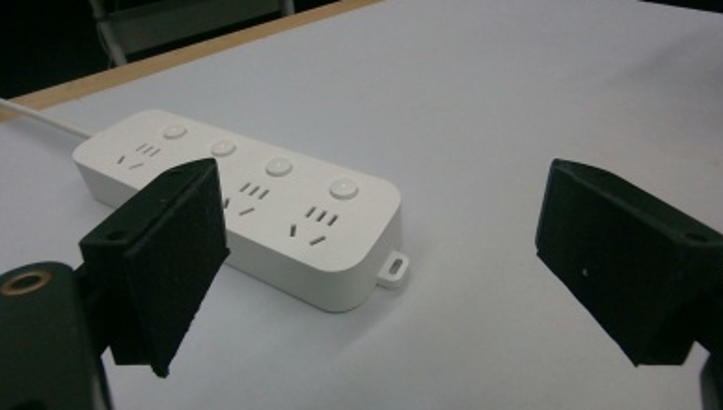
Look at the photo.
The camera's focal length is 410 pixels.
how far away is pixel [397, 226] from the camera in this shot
Its depth is about 8.2in.
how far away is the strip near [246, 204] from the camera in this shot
Its depth is about 8.2in.
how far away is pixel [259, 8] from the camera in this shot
Its depth is about 76.7in.
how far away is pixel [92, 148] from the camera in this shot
Its depth is about 9.8in.
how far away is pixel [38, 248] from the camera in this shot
Its depth is about 9.0in.
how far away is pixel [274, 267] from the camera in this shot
Its depth is about 7.6in.
